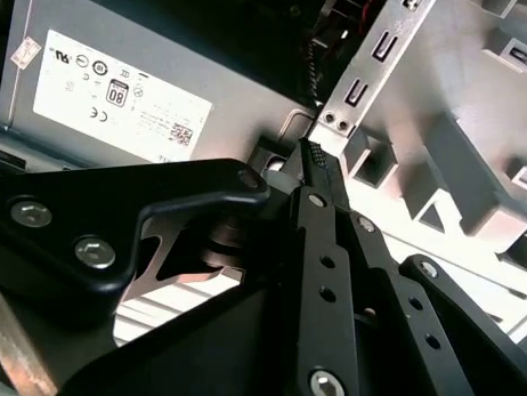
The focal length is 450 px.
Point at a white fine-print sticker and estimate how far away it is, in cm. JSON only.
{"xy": [96, 95], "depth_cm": 21.1}
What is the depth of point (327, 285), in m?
0.090
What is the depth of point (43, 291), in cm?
7.3
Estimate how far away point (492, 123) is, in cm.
36.9
